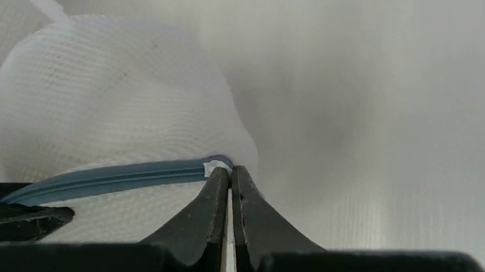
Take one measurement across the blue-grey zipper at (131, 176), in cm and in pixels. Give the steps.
Actual span ~ 9.4 cm
Opposite edges: (9, 195), (230, 162)
Span in the image = sqrt((230 - 9)**2 + (195 - 162)**2) = 223 px
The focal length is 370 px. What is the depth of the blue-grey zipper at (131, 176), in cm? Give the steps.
Distance = focal length * actual span / span in the image = 370 * 9.4 / 223 = 15.6 cm
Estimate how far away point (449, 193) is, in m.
0.259
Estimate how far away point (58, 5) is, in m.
0.360
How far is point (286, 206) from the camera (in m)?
0.316
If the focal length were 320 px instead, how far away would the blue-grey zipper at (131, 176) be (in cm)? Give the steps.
Distance = focal length * actual span / span in the image = 320 * 9.4 / 223 = 13.5 cm
